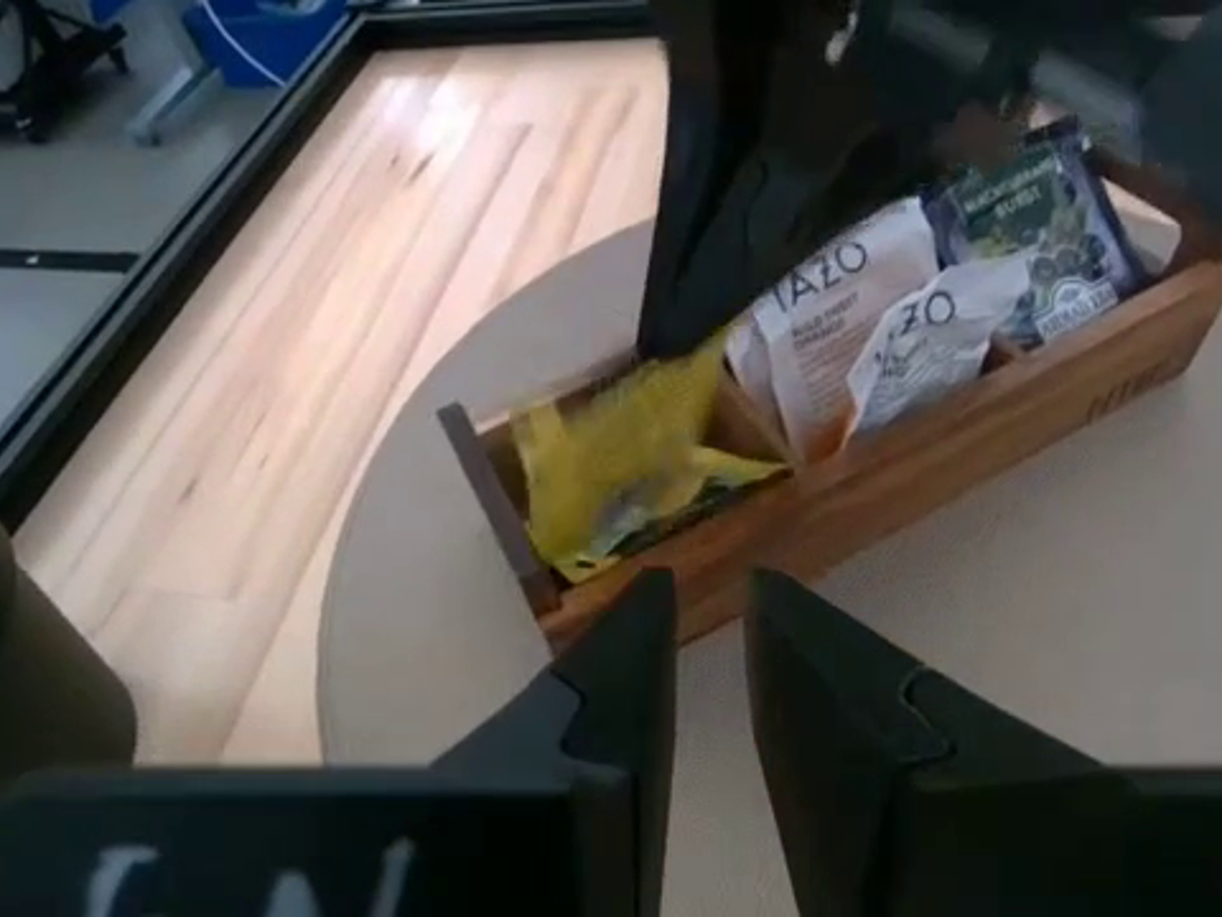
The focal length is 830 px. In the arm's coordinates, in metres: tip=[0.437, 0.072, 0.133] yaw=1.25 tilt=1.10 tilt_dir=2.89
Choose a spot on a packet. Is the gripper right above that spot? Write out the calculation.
Packet: at (922, 355)
Going straight down, the gripper lands at: (753, 902)
Gap right in the picture ≈ 0.060 m
Gap up in the picture ≈ 0.115 m
Picture right, in the arm's axes = (cos(yaw), sin(yaw)) = (cos(1.25), sin(1.25)) = (0.315, 0.949)
Picture up, in the arm's axes = (-sin(yaw), cos(yaw)) = (-0.949, 0.315)
Move = gap right × picture right + gap up × picture up = 0.060 × (0.315, 0.949) + 0.115 × (-0.949, 0.315) = (-0.090, 0.093) m
Target = tip + move = (0.437, 0.072) + (-0.090, 0.093) = (0.347, 0.165) m
Length of the move = √((-0.090)² + 0.093²) = 0.129 m
Lined up (within 0.02 m)? 0.129 ≥ 0.02, so no
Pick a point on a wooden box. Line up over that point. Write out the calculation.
Wooden box: at (849, 497)
Going straight down, the gripper lands at: (753, 902)
Gap right in the picture ≈ 0.037 m
Gap up in the picture ≈ 0.094 m
Picture right, in the arm's axes = (cos(yaw), sin(yaw)) = (cos(1.25), sin(1.25)) = (0.315, 0.949)
Picture up, in the arm's axes = (-sin(yaw), cos(yaw)) = (-0.949, 0.315)
Move = gap right × picture right + gap up × picture up = 0.037 × (0.315, 0.949) + 0.094 × (-0.949, 0.315) = (-0.078, 0.065) m
Target = tip + move = (0.437, 0.072) + (-0.078, 0.065) = (0.359, 0.137) m
Length of the move = √((-0.078)² + 0.065²) = 0.102 m
Lined up before moving (within 0.02 m)? 0.102 ≥ 0.02, so no
